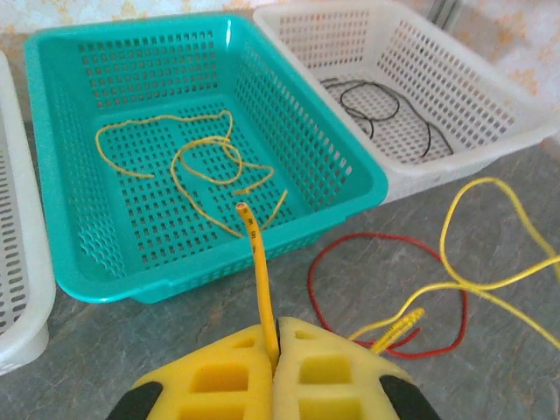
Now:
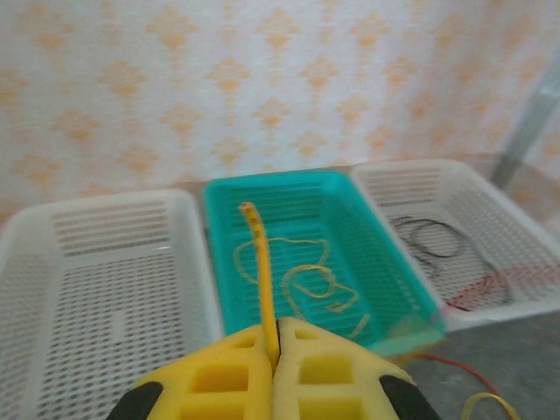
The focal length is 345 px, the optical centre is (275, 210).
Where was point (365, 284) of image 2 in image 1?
[283, 159]
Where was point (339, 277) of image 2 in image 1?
[250, 156]
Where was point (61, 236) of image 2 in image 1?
out of view
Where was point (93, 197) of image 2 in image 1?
out of view
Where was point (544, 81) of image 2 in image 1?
out of view
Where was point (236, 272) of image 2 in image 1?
[104, 166]
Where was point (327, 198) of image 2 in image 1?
[226, 55]
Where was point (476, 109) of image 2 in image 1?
out of view
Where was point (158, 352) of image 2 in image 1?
out of view
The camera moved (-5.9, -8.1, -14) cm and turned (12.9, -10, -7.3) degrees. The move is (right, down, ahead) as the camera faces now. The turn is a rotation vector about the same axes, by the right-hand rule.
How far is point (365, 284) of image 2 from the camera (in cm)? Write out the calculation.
Same point in image 1: (283, 159)
Lens distortion: small
Corrected for the turn = (283, 159) rotated by (-12.9, 10, 7.3) degrees = (345, 242)
Disparity in y = 242 - 284 = -42 px
Pixels from centre = 242 - 210 = 32 px
Depth = (focal length * move down - pixels from centre * move ahead) / disparity = (345 * (-8.1) - 32 * (-14)) / (-42) = (-2794.5 - (-448)) / (-42) = -2346.5 / (-42) = 55.9 cm
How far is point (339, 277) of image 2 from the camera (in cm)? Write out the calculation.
Same point in image 1: (250, 156)
Lens distortion: small
Corrected for the turn = (250, 156) rotated by (-12.9, 10, 7.3) degrees = (313, 235)
Disparity in y = 235 - 277 = -42 px
Pixels from centre = 235 - 210 = 25 px
Depth = (focal length * move down - pixels from centre * move ahead) / disparity = (345 * (-8.1) - 25 * (-14)) / (-42) = (-2794.5 - (-350)) / (-42) = -2444.5 / (-42) = 58.2 cm
